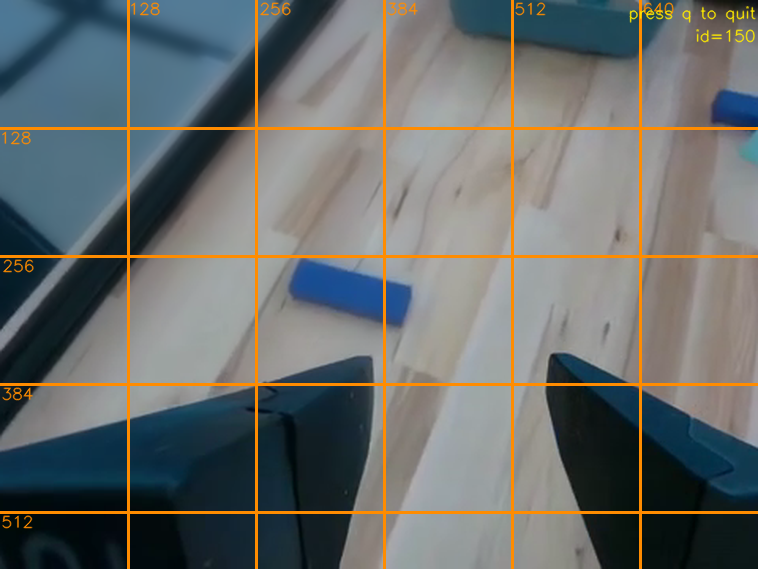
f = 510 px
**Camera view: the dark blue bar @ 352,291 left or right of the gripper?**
left

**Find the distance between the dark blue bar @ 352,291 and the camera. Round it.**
32 cm

